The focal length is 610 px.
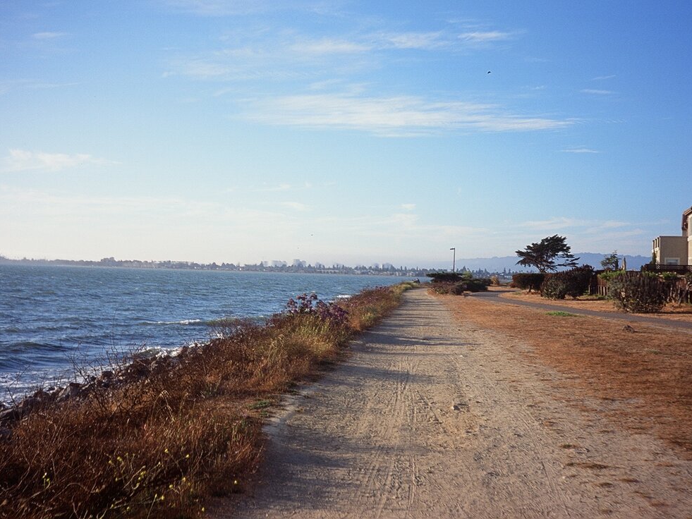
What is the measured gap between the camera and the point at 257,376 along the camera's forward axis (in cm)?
1010

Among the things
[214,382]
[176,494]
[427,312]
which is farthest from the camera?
[427,312]

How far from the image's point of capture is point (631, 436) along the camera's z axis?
7232mm

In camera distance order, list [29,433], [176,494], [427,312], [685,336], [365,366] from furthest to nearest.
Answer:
[427,312], [685,336], [365,366], [29,433], [176,494]

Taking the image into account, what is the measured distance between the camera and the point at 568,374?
11.9 meters

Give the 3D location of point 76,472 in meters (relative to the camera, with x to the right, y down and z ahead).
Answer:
(-2.08, 1.65, 4.75)

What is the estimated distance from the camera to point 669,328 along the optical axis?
20.3 m

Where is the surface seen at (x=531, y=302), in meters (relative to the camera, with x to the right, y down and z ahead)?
(12.47, 2.92, 40.86)

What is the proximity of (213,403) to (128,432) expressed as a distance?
1.88m

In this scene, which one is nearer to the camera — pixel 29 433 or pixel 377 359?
pixel 29 433

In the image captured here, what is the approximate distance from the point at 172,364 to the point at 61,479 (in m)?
5.81

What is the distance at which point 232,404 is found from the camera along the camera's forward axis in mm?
8449

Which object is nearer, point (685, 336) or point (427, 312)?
point (685, 336)

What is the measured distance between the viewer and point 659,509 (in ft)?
16.1

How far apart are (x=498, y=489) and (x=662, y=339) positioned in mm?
13460

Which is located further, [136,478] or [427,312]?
[427,312]

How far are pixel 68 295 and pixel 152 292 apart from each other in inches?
457

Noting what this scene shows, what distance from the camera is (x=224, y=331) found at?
14597 millimetres

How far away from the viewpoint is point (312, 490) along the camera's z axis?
5439mm

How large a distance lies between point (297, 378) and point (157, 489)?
6.08 metres

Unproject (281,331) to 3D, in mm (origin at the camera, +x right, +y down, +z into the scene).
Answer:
(-1522, 1685, 14387)

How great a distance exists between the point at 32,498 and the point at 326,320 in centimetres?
1274

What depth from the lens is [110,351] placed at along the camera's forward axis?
1807cm
